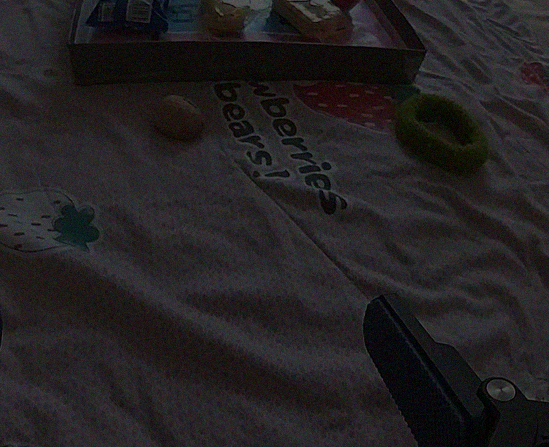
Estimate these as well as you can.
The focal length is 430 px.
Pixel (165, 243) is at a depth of 9.3in.
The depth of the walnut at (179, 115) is 11.0in.
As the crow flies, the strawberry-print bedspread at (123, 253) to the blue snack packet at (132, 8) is 8.8in.
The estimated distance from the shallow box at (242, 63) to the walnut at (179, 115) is 3.2in.
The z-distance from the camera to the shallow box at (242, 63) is 12.8in.
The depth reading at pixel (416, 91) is 14.5in.
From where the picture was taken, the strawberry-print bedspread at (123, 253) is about 8.9in away.
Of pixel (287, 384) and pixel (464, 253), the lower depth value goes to pixel (287, 384).
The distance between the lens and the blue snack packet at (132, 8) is 12.7in.
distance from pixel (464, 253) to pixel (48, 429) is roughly 10.0in
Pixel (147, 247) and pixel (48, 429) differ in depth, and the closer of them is pixel (48, 429).
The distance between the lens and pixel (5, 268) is 7.9in.
